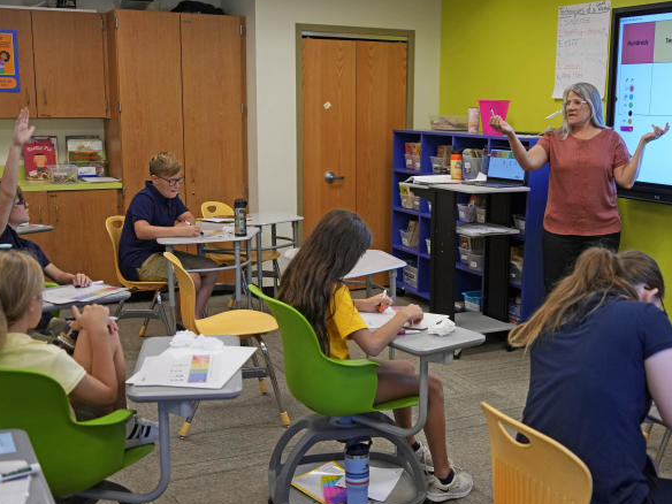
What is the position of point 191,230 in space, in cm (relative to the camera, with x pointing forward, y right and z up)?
(536, -89, 13)

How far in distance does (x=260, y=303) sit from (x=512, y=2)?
3.02m

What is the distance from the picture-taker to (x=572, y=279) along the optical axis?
2.22 m

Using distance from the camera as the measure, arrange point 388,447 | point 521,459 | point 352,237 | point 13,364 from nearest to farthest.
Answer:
1. point 521,459
2. point 13,364
3. point 352,237
4. point 388,447

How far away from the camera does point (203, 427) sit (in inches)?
170

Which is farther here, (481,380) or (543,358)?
(481,380)

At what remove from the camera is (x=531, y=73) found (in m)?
6.38

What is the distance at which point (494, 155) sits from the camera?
604 cm

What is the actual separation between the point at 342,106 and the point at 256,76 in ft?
2.56

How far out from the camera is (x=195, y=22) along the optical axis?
718cm

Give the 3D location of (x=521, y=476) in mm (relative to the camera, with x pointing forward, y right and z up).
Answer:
(2034, 451, -547)

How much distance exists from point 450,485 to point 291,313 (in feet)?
3.47

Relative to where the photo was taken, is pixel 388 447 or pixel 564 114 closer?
pixel 388 447

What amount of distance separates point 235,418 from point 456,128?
3.40 metres

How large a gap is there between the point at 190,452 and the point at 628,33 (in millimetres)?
3545

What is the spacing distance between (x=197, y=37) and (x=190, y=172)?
1.10 m

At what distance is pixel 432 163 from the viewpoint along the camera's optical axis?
697cm

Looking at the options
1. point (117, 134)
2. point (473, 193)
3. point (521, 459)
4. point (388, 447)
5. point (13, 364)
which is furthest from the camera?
point (117, 134)

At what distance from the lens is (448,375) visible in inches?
202

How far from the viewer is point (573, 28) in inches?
233

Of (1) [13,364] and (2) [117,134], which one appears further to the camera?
(2) [117,134]

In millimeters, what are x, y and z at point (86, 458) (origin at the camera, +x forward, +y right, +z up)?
(2450, -702, -585)

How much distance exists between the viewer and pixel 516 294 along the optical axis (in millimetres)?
5972
